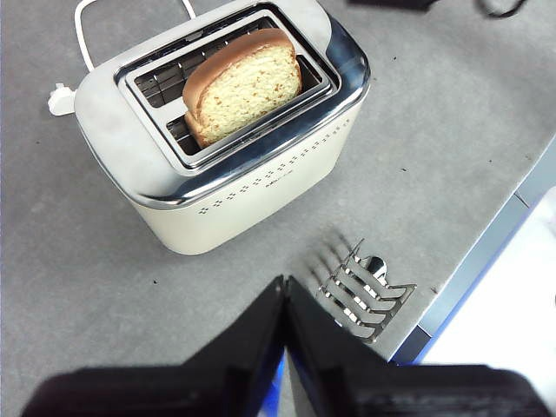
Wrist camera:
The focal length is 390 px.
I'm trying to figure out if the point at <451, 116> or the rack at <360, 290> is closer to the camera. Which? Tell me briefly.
The rack at <360, 290>, I think.

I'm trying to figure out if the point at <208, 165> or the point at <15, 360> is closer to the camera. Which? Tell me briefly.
The point at <208, 165>, I think.

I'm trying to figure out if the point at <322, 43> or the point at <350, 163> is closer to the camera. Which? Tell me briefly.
The point at <322, 43>, I think.

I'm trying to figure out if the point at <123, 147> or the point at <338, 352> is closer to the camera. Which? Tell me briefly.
The point at <338, 352>, I think.

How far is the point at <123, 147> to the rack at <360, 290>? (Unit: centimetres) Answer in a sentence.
The distance is about 31.0 centimeters.

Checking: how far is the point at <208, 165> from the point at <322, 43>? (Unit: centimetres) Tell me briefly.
Around 16.2 centimeters.

